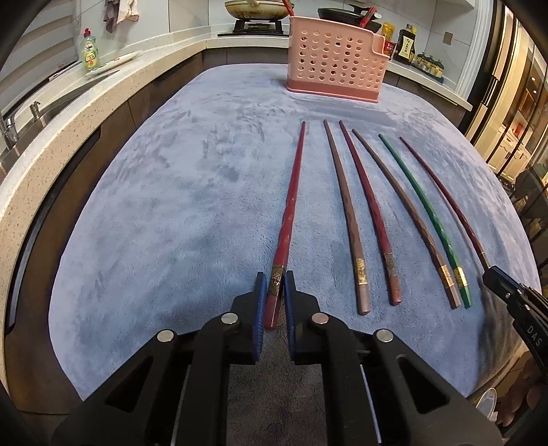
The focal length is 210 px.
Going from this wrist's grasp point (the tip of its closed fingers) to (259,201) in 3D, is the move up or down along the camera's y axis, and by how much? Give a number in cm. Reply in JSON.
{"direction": "up", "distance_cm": 5.2}

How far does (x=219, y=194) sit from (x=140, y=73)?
33.8 cm

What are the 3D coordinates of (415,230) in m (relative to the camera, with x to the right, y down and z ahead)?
(0.128, 0.007, 0.160)

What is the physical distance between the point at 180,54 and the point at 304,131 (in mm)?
474

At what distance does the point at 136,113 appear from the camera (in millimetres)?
311

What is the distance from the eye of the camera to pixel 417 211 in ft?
0.57

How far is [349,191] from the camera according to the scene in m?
0.18

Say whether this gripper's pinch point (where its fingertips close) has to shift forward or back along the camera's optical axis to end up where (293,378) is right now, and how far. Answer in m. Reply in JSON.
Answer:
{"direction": "back", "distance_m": 0.034}

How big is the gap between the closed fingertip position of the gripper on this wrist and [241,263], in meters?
0.02

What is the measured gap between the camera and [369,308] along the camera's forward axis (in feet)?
0.39

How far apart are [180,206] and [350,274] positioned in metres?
0.14

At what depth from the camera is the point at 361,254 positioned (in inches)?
5.54

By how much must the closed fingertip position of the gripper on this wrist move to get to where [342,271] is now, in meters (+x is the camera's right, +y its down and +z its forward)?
(0.047, -0.001, 0.007)

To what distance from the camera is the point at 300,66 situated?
286 mm

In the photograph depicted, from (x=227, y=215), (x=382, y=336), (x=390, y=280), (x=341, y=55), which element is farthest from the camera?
(x=341, y=55)

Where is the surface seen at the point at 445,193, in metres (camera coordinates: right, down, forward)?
(0.207, -0.036, 0.192)

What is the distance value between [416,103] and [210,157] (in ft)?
1.80

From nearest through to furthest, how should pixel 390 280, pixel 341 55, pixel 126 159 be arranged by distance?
pixel 390 280 < pixel 126 159 < pixel 341 55

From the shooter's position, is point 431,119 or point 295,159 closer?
point 295,159

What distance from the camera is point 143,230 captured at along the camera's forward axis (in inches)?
5.76

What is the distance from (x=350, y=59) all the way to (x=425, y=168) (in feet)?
0.73

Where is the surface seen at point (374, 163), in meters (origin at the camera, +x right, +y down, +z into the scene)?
(0.111, -0.067, 0.211)

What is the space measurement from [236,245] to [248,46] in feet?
2.58

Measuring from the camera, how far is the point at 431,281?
5.18 inches

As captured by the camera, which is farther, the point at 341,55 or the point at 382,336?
the point at 341,55

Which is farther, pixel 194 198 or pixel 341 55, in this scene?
pixel 341 55

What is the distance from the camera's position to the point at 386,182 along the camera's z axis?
0.19 meters
